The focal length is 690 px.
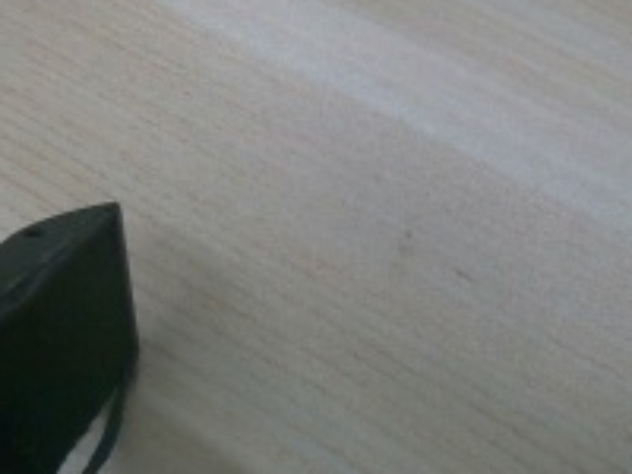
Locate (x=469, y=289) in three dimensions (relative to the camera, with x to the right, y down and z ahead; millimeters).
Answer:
(23, 8, 103)

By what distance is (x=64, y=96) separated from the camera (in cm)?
12.4

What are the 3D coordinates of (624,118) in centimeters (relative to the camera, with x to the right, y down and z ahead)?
(5.3, -2.0, 11.0)

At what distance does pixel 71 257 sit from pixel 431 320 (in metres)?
0.052

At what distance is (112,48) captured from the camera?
5.01 inches

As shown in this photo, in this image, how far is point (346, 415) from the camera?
9.9cm

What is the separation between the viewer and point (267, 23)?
0.126 meters

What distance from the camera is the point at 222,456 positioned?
0.100m

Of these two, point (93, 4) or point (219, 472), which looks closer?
point (219, 472)

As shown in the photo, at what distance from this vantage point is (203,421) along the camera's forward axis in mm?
102

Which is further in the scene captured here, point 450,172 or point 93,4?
point 93,4

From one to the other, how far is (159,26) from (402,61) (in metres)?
0.045

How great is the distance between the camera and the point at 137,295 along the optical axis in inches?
4.31

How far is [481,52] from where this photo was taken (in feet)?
0.389

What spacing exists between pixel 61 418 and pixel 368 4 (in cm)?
8.7

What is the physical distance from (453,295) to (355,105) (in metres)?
0.037

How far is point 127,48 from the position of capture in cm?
12.7

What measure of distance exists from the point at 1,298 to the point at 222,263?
4.8cm

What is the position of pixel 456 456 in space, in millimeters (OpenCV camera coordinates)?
(20, 30, 95)

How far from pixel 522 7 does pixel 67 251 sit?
9.1 centimetres

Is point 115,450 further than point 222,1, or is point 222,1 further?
point 222,1
